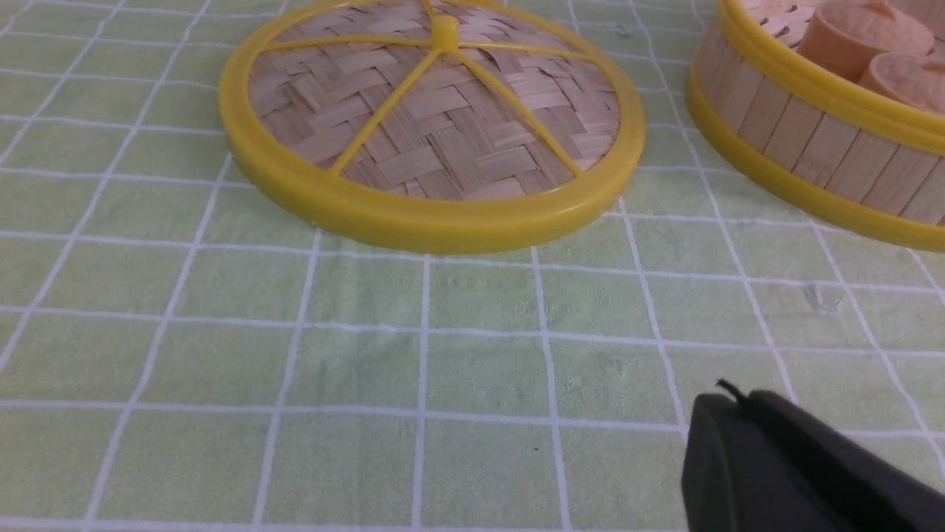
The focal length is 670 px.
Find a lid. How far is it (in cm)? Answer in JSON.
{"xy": [477, 124], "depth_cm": 31.2}
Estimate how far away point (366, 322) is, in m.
0.26
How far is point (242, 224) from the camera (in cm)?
29.2
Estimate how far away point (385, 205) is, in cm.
28.1
